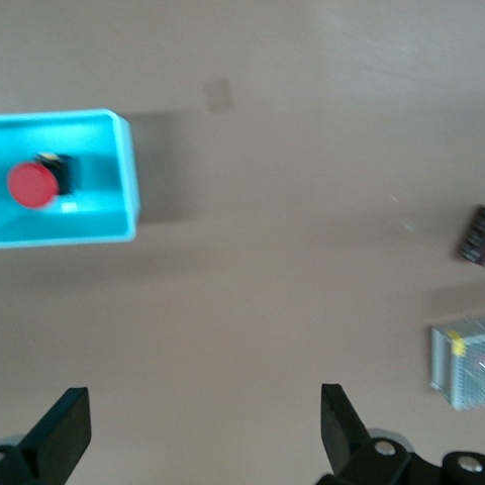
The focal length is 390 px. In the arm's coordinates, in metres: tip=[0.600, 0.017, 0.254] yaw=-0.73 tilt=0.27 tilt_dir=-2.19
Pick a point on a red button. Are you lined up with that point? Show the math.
Red button: pixel (32, 186)
Spot straight below the gripper: (214, 219)
Error right in the picture ≈ -0.143 m
Error up in the picture ≈ 0.056 m
Picture right, in the arm's axes = (cos(yaw), sin(yaw)) = (cos(-0.73), sin(-0.73)) = (0.745, -0.667)
Picture up, in the arm's axes = (-sin(yaw), cos(yaw)) = (0.667, 0.745)
Move = error right × picture right + error up × picture up = -0.143 × (0.745, -0.667) + 0.056 × (0.667, 0.745) = (-0.069, 0.137) m
New position = tip + move = (0.600, 0.017) + (-0.069, 0.137) = (0.531, 0.154) m
Length of the move = √((-0.069)² + 0.137²) = 0.153 m
Lined up (within 0.02 m)? 0.153 ≥ 0.02, so no
